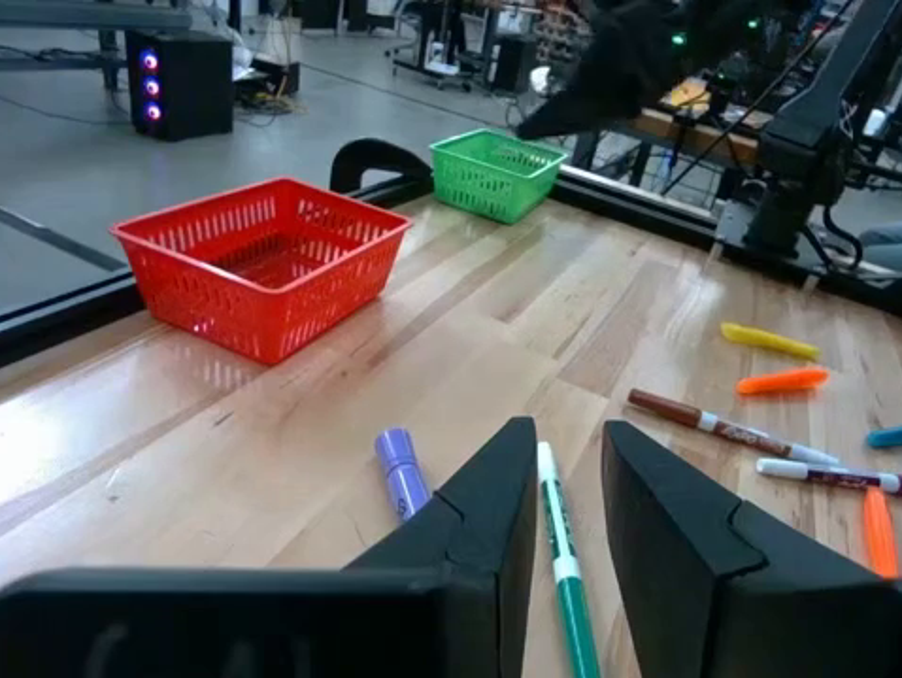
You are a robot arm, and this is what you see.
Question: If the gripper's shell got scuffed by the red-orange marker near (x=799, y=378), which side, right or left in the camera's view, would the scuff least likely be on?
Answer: Left.

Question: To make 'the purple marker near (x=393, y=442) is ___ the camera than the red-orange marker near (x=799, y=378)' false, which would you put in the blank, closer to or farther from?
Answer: Farther from.

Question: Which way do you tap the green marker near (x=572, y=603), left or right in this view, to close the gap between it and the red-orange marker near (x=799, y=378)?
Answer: Right.

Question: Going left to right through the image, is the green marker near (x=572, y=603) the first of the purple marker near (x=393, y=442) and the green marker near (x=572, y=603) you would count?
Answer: No.

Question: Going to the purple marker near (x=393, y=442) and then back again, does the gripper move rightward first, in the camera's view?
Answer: No.

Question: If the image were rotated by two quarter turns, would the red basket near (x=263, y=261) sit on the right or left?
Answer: Right.

